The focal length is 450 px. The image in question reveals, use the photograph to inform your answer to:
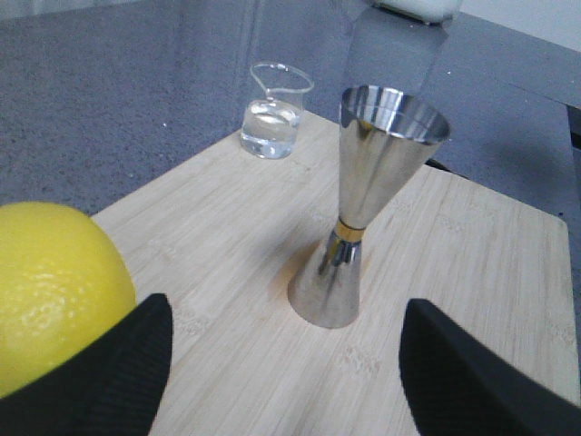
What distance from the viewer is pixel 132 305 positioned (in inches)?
6.76

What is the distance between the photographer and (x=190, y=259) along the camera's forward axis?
252 millimetres

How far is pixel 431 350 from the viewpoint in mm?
98

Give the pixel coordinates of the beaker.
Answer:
(273, 113)

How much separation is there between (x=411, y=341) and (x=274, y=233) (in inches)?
7.21

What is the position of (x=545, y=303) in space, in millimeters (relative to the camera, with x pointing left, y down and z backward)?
(-165, 68, -294)

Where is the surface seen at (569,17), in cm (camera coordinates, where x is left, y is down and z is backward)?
(-70.1, -45.7, -113.4)

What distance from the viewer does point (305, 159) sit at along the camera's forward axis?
0.374 m

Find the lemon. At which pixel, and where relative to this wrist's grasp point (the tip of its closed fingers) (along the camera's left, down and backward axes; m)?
(50, 291), offset (0.079, -0.003, -0.033)

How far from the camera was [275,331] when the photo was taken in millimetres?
226

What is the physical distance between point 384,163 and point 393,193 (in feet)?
0.075

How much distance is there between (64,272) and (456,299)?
0.725 ft

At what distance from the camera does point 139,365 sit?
0.296 feet

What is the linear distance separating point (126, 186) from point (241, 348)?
16.2 centimetres

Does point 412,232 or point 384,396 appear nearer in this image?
point 384,396

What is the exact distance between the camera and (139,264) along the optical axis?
0.786ft

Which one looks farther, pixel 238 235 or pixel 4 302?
pixel 238 235

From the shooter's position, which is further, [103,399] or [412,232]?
[412,232]

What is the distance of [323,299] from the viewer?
23.3 cm

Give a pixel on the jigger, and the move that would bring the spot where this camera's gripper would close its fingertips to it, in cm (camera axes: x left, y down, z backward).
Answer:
(363, 204), offset (-3.3, -3.1, -8.4)
